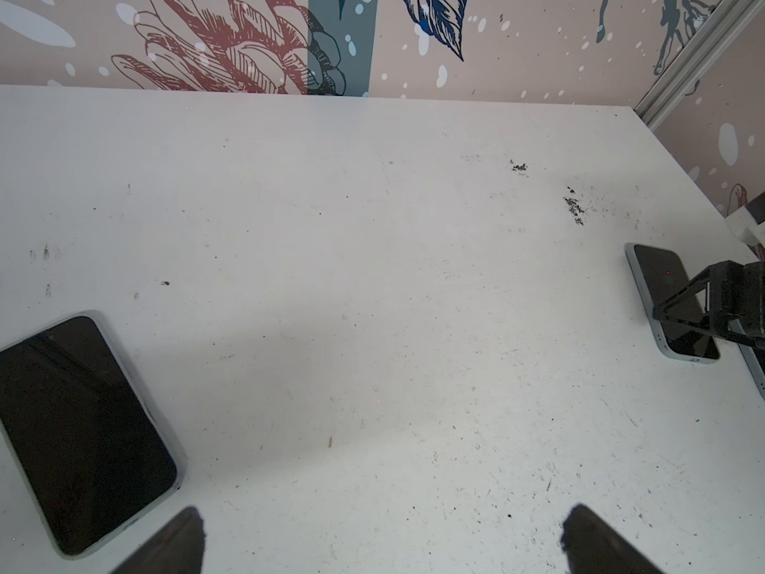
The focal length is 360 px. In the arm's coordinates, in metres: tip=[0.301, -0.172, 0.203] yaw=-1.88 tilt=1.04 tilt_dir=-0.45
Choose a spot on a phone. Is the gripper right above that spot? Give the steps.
Phone: at (99, 465)
Going straight down, the gripper lands at: (317, 546)
Gap right in the picture ≈ -0.146 m
Gap up in the picture ≈ 0.044 m
Picture right, in the arm's axes = (cos(yaw), sin(yaw)) = (cos(-1.88), sin(-1.88)) = (-0.304, -0.953)
Picture up, in the arm's axes = (-sin(yaw), cos(yaw)) = (0.953, -0.304)
Move = gap right × picture right + gap up × picture up = -0.146 × (-0.304, -0.953) + 0.044 × (0.953, -0.304) = (0.086, 0.126) m
New position = tip + move = (0.301, -0.172) + (0.086, 0.126) = (0.387, -0.046) m
Distance to move = √(0.086² + 0.126²) = 0.153 m
Lined up (within 0.02 m)? 0.153 ≥ 0.02, so no
